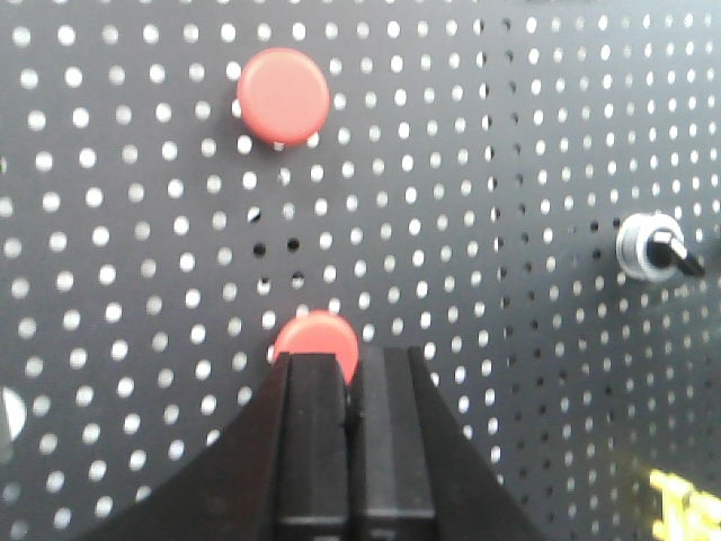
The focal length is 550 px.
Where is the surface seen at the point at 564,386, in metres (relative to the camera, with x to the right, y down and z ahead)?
(0.125, 0.080, 0.320)

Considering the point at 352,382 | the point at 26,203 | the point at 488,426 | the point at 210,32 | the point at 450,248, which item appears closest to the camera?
the point at 352,382

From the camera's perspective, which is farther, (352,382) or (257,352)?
(257,352)

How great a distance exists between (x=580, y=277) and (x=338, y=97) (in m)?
0.171

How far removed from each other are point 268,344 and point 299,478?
0.585 ft

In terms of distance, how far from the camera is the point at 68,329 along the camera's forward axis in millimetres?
226

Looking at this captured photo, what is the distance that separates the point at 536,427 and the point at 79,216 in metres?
0.260

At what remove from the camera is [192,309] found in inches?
9.51

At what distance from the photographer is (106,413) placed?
0.761 feet

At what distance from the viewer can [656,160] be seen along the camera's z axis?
0.326 meters

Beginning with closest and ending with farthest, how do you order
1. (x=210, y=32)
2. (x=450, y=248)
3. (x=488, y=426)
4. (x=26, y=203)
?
(x=26, y=203) → (x=210, y=32) → (x=450, y=248) → (x=488, y=426)

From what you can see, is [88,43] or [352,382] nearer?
[352,382]

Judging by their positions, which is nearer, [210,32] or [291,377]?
[291,377]

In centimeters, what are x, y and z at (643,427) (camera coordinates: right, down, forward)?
(18.3, 11.2, 34.5)

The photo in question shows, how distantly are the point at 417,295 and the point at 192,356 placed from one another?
112mm

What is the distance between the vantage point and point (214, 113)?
24.2 cm

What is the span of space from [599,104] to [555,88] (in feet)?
0.100

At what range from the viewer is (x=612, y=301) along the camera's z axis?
32.7cm

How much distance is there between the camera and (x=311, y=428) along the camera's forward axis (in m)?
0.091

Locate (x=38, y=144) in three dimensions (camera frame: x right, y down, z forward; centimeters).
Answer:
(-12.2, -4.0, 22.1)

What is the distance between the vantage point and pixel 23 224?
8.67 inches

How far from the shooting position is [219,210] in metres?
0.243
